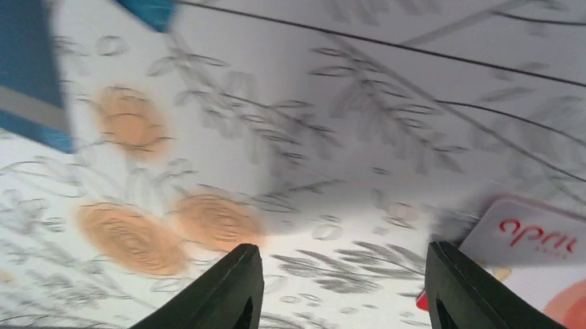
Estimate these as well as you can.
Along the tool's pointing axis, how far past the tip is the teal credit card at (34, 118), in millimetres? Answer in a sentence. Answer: Measured along the approach axis, the fingertips are short of the teal credit card at (34, 118) by 14 mm.
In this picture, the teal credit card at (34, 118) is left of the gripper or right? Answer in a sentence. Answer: Horizontally, the teal credit card at (34, 118) is offset from the gripper to the left.
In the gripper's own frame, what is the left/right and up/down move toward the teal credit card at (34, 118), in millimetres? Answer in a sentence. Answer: Aligning the claw with the teal credit card at (34, 118) in gripper coordinates takes 88 mm to the left and 36 mm up.
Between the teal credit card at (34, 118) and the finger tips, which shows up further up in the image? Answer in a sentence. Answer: The teal credit card at (34, 118) is further up in the image.
